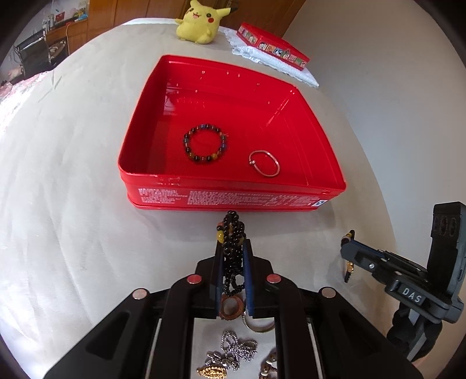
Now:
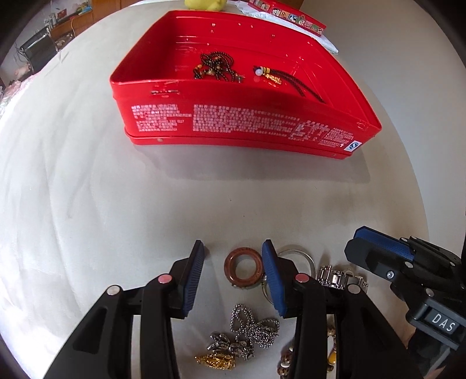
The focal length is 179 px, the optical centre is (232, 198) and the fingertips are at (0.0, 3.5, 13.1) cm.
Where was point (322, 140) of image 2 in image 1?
[292, 203]
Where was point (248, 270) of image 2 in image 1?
[233, 308]
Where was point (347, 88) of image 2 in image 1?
[320, 145]
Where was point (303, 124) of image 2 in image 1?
[276, 197]
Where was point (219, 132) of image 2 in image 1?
[208, 205]
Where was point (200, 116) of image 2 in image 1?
[194, 197]
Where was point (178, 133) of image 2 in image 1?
[175, 205]
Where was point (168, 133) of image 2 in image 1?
[167, 204]
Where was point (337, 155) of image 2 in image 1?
[306, 209]
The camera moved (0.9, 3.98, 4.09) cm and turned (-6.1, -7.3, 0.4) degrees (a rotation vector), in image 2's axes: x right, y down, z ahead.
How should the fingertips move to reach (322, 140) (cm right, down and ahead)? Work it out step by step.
Same point in image 1: (292, 203)
Lens distortion: too large to triangulate
Estimated depth ≈ 14.9 cm
Right of the camera ≈ 8.6 cm
Down from the camera ≈ -5.5 cm
Offset = (right, down, depth) - fingertips = (8.6, -5.5, 14.9) - (0.0, 3.5, 13.1) = (8.6, -9.0, 1.8) cm
Is that point where the fingertips would close? no
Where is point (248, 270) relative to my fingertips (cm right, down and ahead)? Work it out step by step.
Same point in image 1: (233, 308)
Lens distortion: too large to triangulate
Estimated depth ≈ 12.4 cm
Right of the camera ≈ 1.2 cm
Down from the camera ≈ 5.3 cm
Offset = (right, down, depth) - fingertips = (1.2, 5.3, 12.4) - (0.0, 3.5, 13.1) = (1.2, 1.8, -0.7) cm
Is that point where the fingertips would close? maybe
